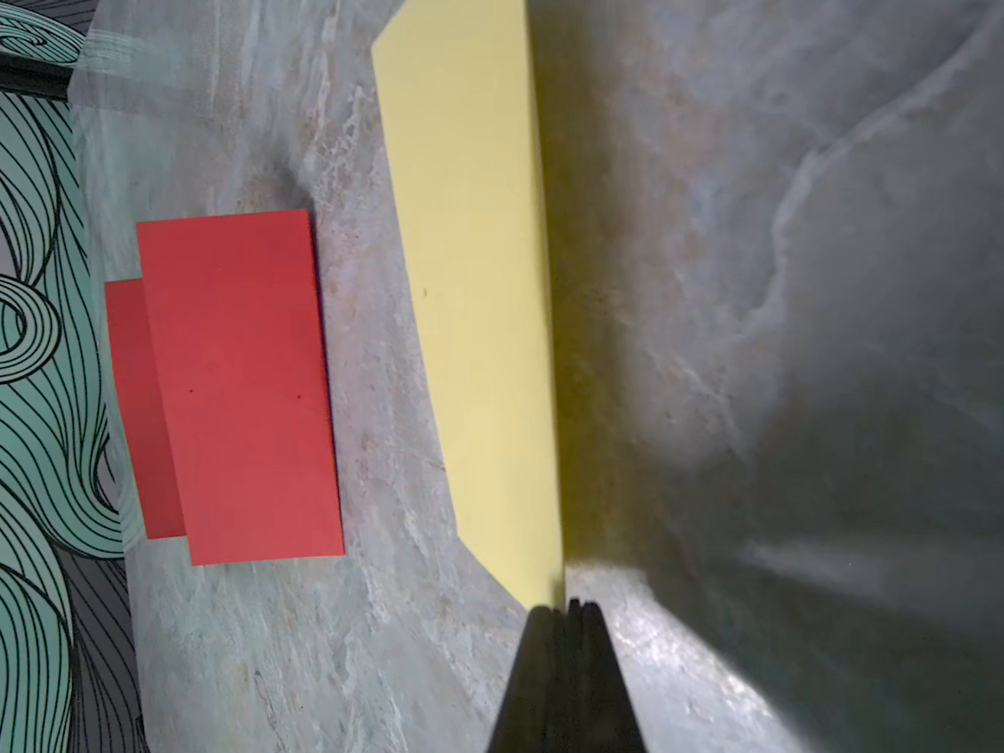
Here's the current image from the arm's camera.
How wide is the red paper at pixel (229, 268), so I know how far to open the claw (millimetres)?
approximately 61 millimeters
Which one is closer up, the red paper at pixel (229, 268) or the yellow paper at pixel (453, 51)?
the yellow paper
What is the length of the red paper at pixel (229, 268) at its widest or tallest, whichever is longer (millimetres)?
approximately 118 millimeters
